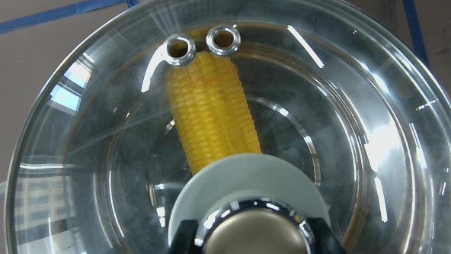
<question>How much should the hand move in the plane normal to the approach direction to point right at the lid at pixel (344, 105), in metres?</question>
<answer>0.061 metres to the right, 0.054 metres up</answer>
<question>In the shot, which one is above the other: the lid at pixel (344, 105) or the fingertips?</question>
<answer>the lid at pixel (344, 105)</answer>
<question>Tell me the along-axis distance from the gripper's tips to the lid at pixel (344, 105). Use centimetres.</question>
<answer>6.3 centimetres</answer>
